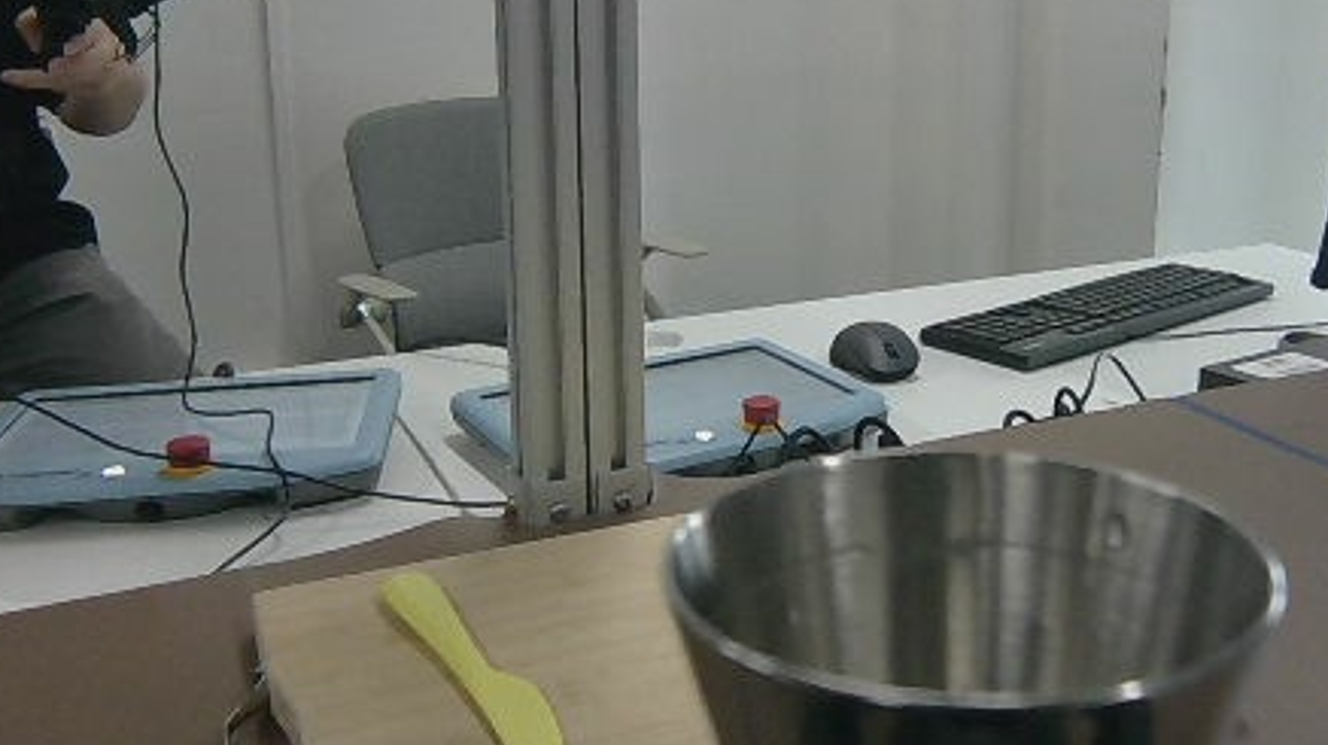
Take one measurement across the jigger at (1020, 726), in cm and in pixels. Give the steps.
True span: about 4.5 cm
Opposite edges: (715, 726), (1223, 726)
Apparent span = 1223 - 715 = 508 px
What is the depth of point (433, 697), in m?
0.507
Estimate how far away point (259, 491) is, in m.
0.967
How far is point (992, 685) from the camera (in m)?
0.170
